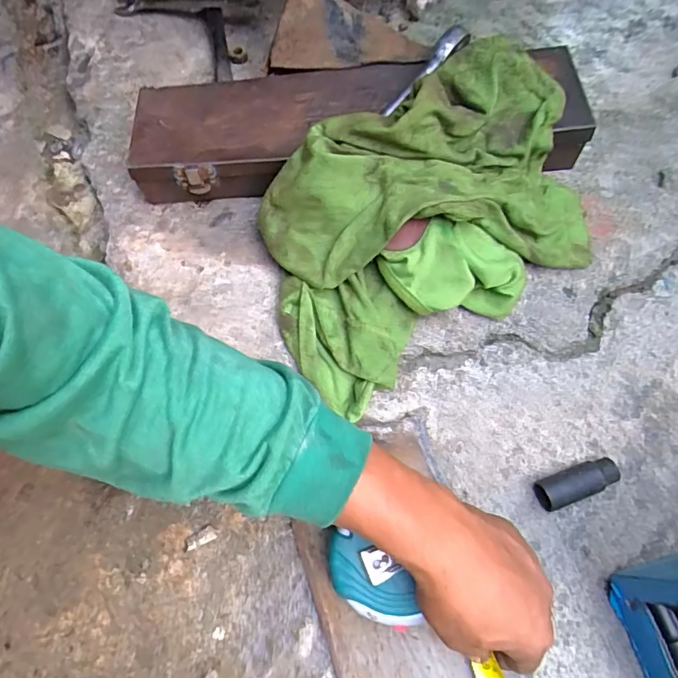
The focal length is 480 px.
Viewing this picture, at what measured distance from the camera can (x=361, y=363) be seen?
15.21 inches

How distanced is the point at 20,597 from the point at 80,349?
0.288m

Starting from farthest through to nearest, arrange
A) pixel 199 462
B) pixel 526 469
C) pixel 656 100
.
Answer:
pixel 656 100 > pixel 526 469 > pixel 199 462

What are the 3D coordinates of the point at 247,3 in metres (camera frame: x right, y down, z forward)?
(-0.104, -0.381, 0.541)

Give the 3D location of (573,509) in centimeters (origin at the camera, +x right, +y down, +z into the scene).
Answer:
(19.5, 14.2, 39.6)

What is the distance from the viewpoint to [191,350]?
27.0 centimetres

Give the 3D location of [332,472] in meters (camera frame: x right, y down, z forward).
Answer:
(-0.003, 0.076, 0.269)

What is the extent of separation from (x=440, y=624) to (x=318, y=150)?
1.143ft

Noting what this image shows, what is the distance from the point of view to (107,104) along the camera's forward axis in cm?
52.5

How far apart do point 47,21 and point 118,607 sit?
73.2 cm

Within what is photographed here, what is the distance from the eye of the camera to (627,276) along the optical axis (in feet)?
1.461

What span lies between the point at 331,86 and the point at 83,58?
0.316 meters

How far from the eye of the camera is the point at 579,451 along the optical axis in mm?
412

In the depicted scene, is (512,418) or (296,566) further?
(512,418)

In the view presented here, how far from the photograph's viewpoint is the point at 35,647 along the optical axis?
375 millimetres

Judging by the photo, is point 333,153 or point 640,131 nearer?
point 333,153

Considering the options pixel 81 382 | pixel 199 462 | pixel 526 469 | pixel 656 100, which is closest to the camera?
pixel 81 382

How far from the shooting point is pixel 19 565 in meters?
0.397

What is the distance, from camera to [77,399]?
0.242 meters

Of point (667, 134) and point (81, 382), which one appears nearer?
point (81, 382)

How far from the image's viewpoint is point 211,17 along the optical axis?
1.825ft

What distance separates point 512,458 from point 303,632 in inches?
8.69

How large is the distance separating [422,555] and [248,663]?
194 millimetres
